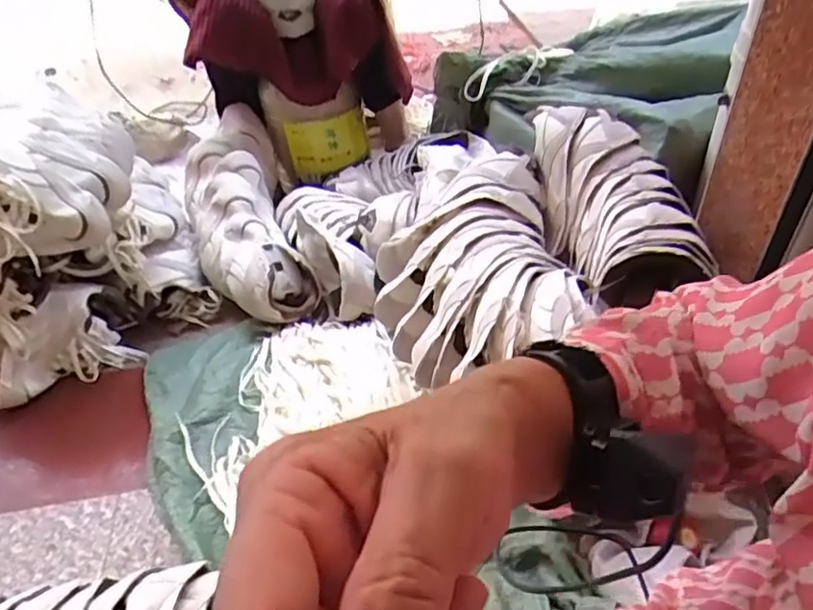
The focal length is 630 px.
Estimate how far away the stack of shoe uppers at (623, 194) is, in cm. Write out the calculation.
Edge pixels: (542, 106), (643, 306)
True span ≈ 32.5 cm
Apparent span = √((643 − 542)² + (306 − 106)²) = 224 px
Distance = focal length × true span ÷ apparent span = 630 × 32.5 ÷ 224 = 91.4 cm
